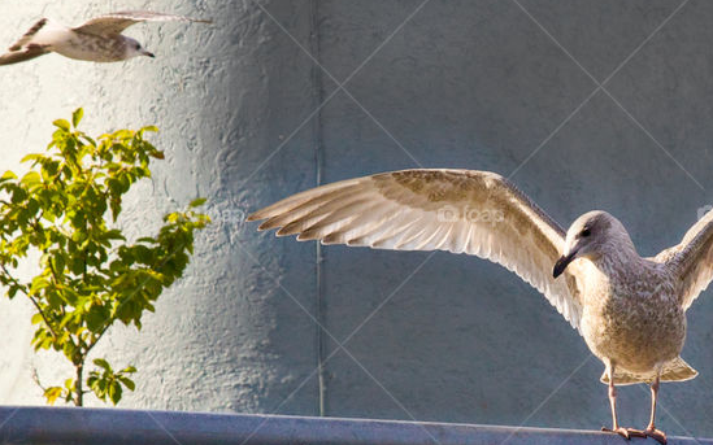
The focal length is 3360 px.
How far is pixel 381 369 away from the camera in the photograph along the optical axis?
57.3ft

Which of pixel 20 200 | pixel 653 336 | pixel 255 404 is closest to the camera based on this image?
pixel 653 336

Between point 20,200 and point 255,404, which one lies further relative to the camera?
point 255,404

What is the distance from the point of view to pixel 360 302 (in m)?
17.6

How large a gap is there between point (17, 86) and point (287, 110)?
1.75 metres

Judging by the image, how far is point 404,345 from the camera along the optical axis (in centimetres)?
1767

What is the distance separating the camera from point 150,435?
21.1 feet

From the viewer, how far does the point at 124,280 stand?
47.1 feet

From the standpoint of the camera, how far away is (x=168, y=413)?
261 inches

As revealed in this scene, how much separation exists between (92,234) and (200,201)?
614 mm

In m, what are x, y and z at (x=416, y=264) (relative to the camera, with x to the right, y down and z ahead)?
(0.32, 0.22, 17.90)

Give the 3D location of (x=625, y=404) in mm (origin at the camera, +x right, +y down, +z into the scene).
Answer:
(1509, 1021, 18859)

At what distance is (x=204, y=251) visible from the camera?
690 inches

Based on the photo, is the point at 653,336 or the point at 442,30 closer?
the point at 653,336

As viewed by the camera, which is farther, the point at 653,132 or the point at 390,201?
the point at 653,132

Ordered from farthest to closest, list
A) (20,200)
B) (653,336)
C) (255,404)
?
(255,404) → (20,200) → (653,336)

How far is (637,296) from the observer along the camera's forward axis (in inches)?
447

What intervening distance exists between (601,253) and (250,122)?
21.0ft

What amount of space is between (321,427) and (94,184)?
24.7ft

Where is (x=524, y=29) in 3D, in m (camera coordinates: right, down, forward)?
(0.95, -1.09, 19.00)

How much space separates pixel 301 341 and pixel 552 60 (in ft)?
9.03

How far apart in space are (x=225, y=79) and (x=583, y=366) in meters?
2.72

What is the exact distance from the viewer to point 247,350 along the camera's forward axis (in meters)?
17.3
